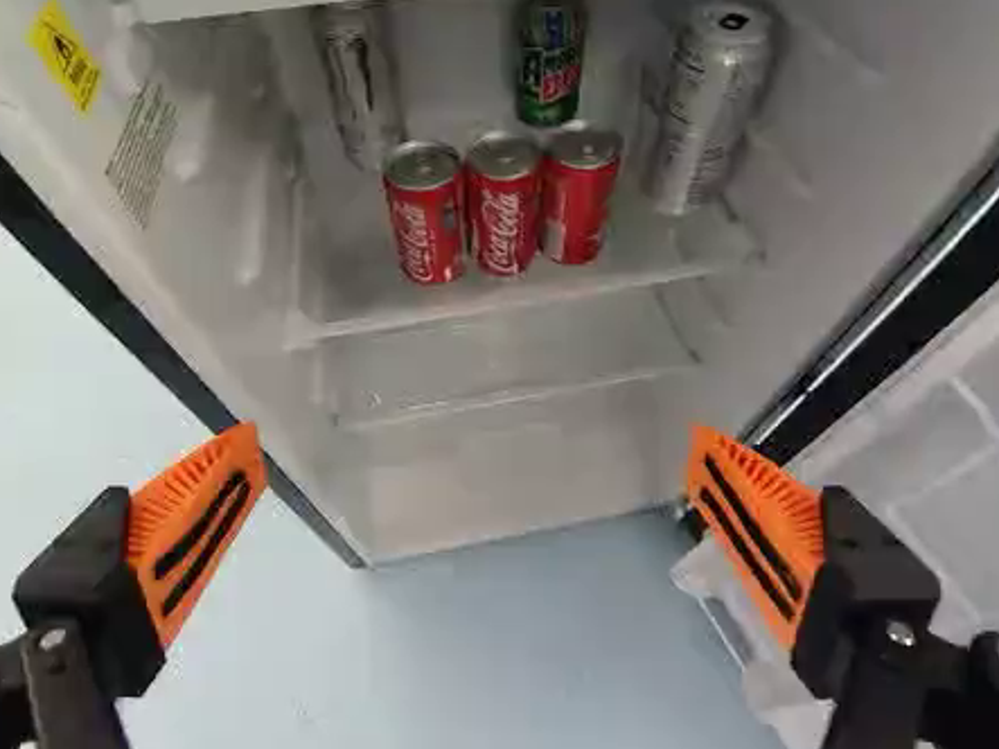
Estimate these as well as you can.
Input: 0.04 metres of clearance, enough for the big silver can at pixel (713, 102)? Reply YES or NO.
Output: NO
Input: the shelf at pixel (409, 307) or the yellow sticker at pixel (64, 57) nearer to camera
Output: the yellow sticker
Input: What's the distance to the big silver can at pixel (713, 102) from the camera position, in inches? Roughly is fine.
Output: 15 inches
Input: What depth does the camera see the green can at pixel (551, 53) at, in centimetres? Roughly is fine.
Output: 49 centimetres
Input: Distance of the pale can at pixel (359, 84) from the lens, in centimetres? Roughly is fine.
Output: 46 centimetres
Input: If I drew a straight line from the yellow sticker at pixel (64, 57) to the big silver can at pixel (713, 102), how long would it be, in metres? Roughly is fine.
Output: 0.38 metres
